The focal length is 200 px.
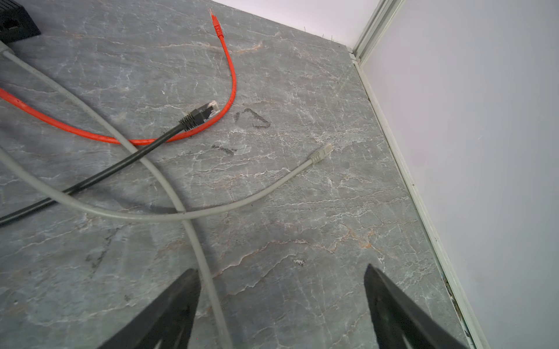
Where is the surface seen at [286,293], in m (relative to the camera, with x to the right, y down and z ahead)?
(0.004, 0.107, 0.178)

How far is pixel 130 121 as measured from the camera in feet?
0.705

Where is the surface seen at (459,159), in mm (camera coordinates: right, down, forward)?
(274, -11, 304)

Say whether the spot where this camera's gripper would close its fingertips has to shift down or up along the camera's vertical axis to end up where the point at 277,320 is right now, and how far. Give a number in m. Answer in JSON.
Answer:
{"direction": "down", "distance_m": 0.071}

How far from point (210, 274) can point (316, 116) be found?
24.9cm

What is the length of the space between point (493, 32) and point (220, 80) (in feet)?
1.294

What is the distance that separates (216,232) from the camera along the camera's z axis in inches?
7.31

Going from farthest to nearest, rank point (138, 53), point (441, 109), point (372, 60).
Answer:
1. point (372, 60)
2. point (441, 109)
3. point (138, 53)

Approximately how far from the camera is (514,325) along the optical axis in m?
0.234

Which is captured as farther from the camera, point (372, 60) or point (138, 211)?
point (372, 60)

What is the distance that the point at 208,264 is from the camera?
172 millimetres

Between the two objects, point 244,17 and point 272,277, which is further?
point 244,17

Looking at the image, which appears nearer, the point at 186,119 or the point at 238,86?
the point at 186,119

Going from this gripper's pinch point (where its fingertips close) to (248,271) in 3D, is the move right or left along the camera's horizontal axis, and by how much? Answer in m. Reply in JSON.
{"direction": "left", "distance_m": 0.030}

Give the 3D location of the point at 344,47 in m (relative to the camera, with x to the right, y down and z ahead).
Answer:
(0.152, -0.275, 0.481)

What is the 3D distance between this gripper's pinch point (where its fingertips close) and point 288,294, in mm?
101

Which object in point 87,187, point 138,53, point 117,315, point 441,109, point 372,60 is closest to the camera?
point 117,315

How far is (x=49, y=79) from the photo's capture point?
0.651 feet

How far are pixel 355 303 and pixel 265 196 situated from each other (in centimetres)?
13.3

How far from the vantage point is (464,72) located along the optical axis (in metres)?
0.306

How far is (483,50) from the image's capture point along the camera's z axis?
287 mm

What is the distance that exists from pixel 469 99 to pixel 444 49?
0.104 m

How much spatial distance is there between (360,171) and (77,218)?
0.307 m

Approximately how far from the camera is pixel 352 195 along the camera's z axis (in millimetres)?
258

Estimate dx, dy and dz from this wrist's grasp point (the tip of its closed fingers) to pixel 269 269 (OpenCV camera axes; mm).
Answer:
(-11, 39, 89)

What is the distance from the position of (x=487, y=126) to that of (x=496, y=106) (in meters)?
0.026

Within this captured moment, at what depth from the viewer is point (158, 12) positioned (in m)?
0.326
